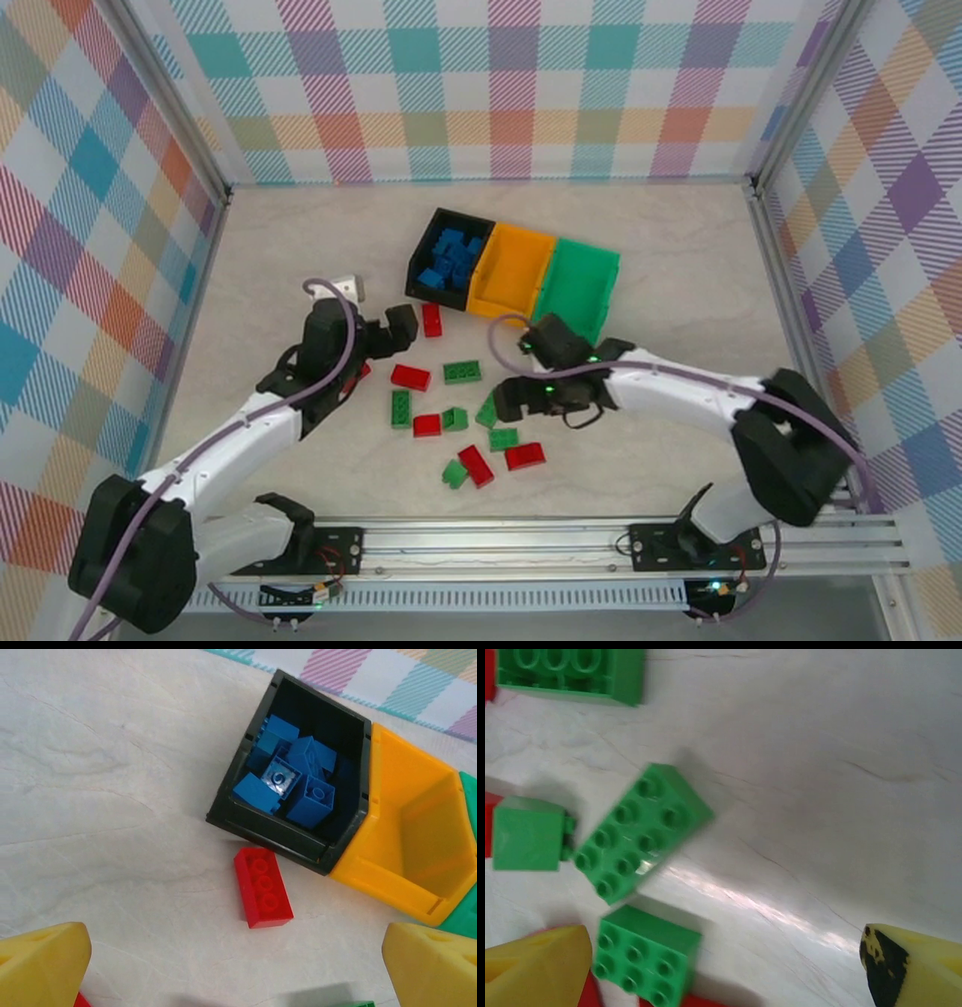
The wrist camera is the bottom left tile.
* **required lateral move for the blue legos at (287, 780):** Right.
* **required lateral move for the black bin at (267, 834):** Right.
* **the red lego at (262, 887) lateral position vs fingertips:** Right: 2.2 centimeters.
